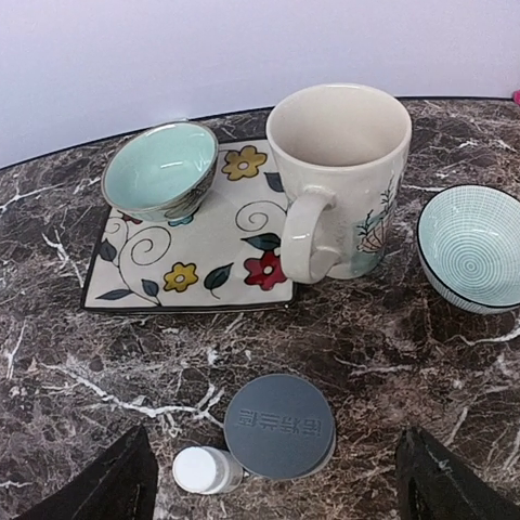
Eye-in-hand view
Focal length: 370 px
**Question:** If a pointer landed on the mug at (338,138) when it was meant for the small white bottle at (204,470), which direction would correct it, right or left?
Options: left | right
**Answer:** left

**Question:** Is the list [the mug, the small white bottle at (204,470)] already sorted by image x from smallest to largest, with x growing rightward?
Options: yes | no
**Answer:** no

